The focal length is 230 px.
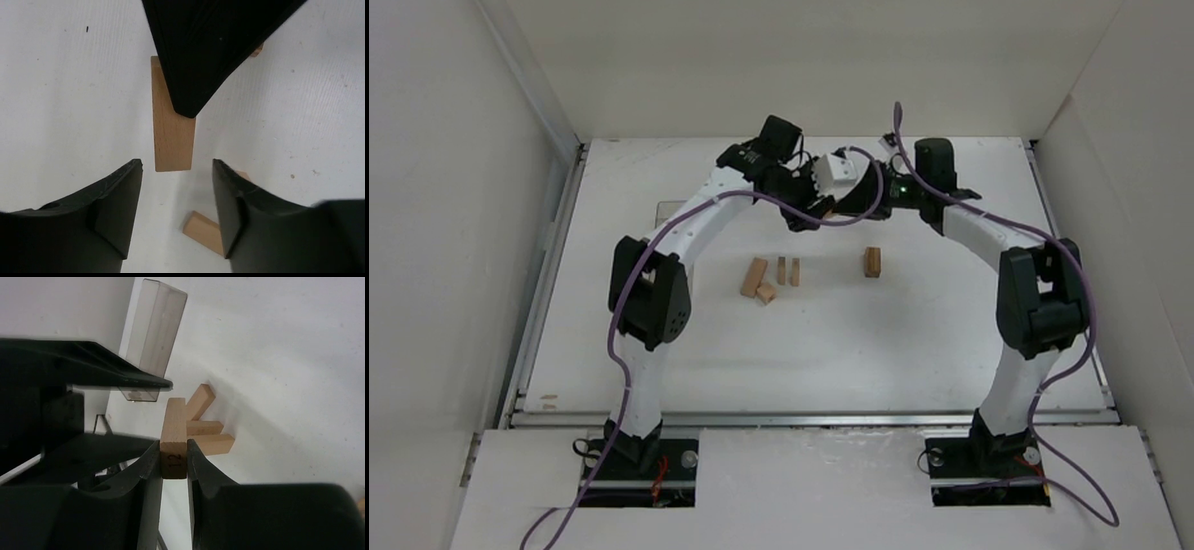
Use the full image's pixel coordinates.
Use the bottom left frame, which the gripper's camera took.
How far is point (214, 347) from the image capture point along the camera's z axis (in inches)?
13.76

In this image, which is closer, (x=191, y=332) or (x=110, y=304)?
(x=191, y=332)

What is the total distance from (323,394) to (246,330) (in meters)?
0.132

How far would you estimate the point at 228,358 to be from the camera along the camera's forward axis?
324 mm

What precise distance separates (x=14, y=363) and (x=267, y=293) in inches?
10.87

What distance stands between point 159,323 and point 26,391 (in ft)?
1.028

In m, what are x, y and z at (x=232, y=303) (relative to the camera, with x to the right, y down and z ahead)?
(0.070, -0.161, 0.320)

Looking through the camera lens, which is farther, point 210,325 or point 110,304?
point 110,304

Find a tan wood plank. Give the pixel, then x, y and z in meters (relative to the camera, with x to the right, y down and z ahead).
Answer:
(173, 430), at (-0.006, 0.009, 0.135)

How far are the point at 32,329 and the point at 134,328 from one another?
0.366 meters

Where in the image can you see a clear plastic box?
(151, 339)

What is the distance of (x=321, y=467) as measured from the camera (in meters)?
0.220

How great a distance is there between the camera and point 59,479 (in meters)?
0.150

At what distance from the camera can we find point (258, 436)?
0.923ft

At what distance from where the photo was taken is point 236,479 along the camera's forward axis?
1.012 feet

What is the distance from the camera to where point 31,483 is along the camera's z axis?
13.7 cm

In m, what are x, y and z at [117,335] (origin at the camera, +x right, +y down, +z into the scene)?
(-0.224, -0.269, 0.755)

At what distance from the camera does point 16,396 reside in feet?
0.446

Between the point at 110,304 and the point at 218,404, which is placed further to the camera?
the point at 110,304
